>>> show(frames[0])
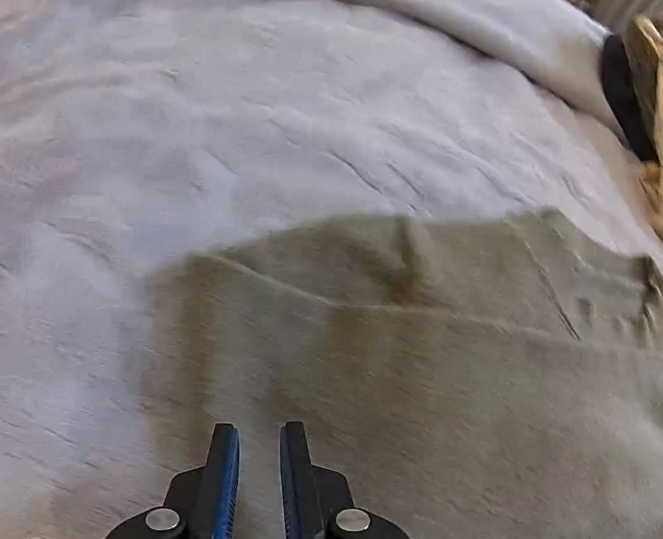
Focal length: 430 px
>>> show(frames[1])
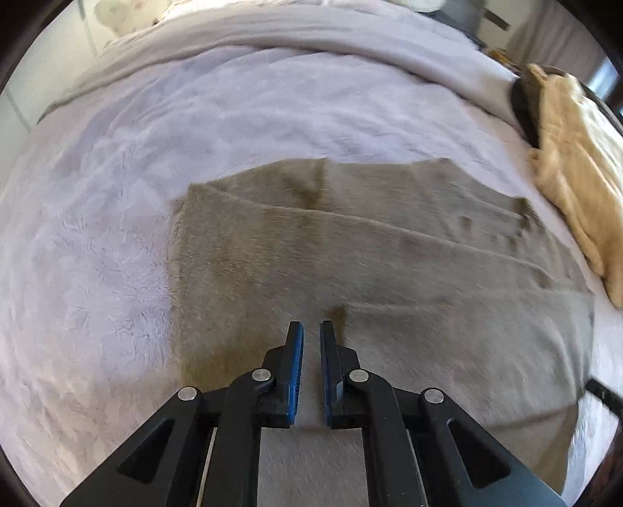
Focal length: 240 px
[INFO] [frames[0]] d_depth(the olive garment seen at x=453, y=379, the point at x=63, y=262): 30 mm
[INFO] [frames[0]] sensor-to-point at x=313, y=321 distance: 172 mm
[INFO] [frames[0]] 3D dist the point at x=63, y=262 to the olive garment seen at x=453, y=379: 175 mm
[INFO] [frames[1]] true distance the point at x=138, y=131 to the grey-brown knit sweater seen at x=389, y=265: 275 mm
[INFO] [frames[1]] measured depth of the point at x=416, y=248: 151 mm
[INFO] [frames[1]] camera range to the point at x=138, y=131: 177 mm
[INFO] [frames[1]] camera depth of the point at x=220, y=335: 130 mm
